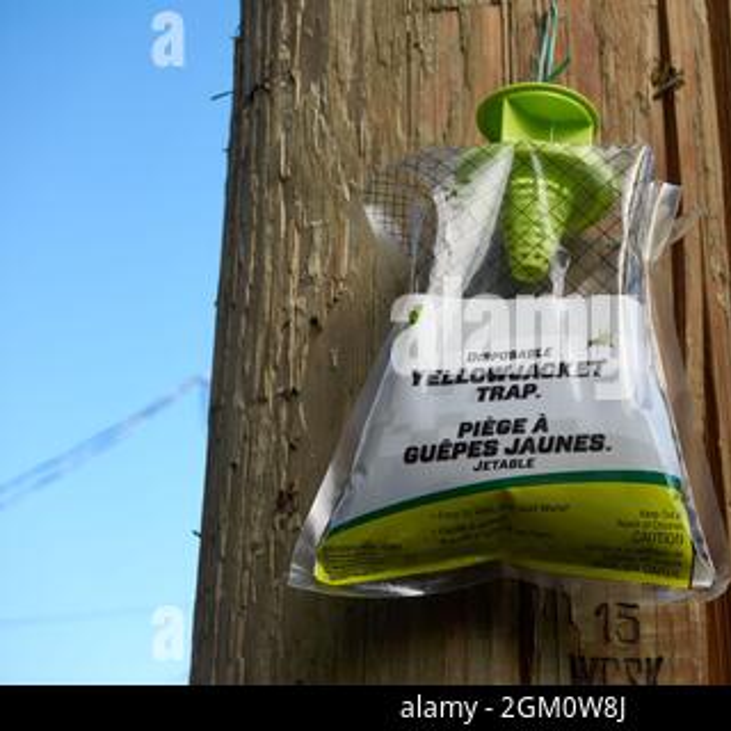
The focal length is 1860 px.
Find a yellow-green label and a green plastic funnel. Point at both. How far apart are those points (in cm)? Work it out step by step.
Yellow-green label: at (526, 531), depth ≈ 82.6 cm
Green plastic funnel: at (547, 172), depth ≈ 87.0 cm
Offset across the image ≈ 16.4 cm
Depth offset = 87.0 − 82.6 = 4.4 cm
Straight-line distance = √(offset across the image² + depth offset²) = √(16.4² + 4.4²) = 17.0 cm
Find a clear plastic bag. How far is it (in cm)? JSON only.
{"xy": [519, 389], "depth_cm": 83.0}
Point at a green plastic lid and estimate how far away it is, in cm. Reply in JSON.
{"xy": [537, 115], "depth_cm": 88.9}
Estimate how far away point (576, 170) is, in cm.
87.3
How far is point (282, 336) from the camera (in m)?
0.919
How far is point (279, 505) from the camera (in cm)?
89.4
